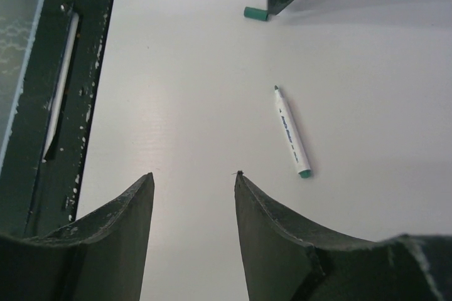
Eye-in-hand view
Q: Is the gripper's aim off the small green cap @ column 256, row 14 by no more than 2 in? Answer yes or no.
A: no
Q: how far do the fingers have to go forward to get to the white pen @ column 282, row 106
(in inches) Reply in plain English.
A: The fingertips would come level with the white pen @ column 282, row 106 after a forward move of 6.0 in.
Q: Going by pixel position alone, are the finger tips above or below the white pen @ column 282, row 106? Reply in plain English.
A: In the photo, the finger tips are below the white pen @ column 282, row 106.
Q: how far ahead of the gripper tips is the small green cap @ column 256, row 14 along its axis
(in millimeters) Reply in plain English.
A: In the gripper's forward direction, the gap from the tips to the small green cap @ column 256, row 14 measures 273 mm.
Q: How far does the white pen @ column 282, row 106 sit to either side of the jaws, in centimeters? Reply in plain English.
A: Taken left-right from the claw, the white pen @ column 282, row 106 is located 9.9 cm to the right.
